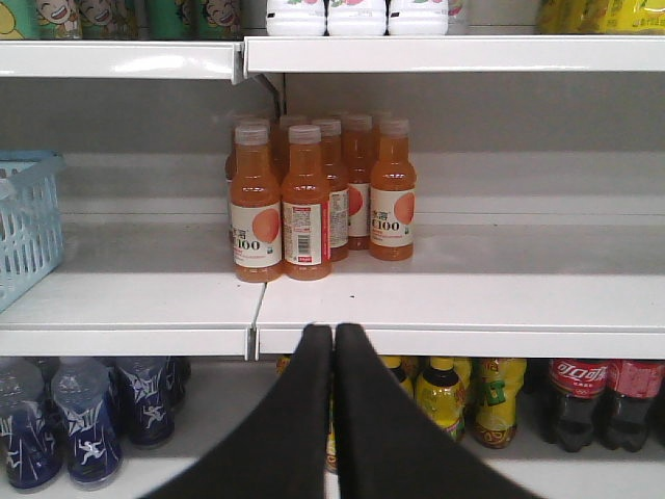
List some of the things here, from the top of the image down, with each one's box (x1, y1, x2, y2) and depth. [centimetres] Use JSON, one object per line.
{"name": "orange juice bottle", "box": [342, 114, 374, 251], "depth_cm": 73.0}
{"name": "orange juice bottle", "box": [273, 114, 307, 183], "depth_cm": 67.0}
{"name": "orange juice bottle", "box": [370, 119, 417, 261], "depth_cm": 70.0}
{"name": "orange juice bottle", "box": [312, 119, 348, 262], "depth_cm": 69.0}
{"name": "orange juice bottle", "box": [231, 124, 283, 283], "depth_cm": 63.2}
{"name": "orange juice bottle", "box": [282, 125, 331, 281], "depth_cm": 63.8}
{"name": "light blue plastic basket", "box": [0, 151, 64, 312], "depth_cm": 63.9}
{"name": "yellow bottle", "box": [416, 357, 464, 442], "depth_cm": 67.5}
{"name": "dark blue bottle", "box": [0, 358, 61, 490], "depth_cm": 71.1}
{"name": "dark cola bottle", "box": [543, 359, 608, 452], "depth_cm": 74.7}
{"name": "yellow bottle", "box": [473, 359, 527, 449], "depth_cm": 75.0}
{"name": "dark cola bottle", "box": [596, 360, 665, 452], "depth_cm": 74.2}

